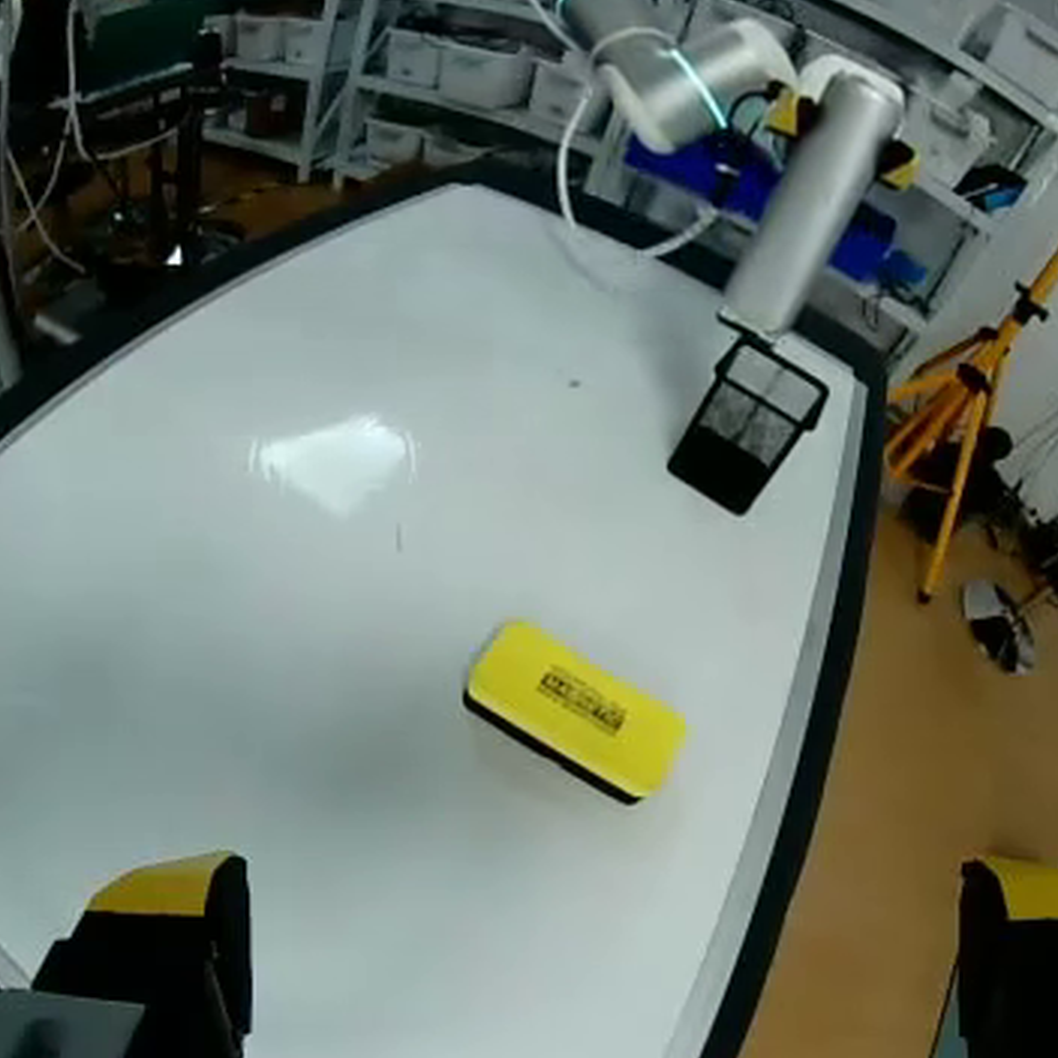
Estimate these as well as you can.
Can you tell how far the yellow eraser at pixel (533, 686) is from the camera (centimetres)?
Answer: 31.2 cm
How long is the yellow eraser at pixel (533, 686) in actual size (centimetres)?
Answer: 10.8 cm
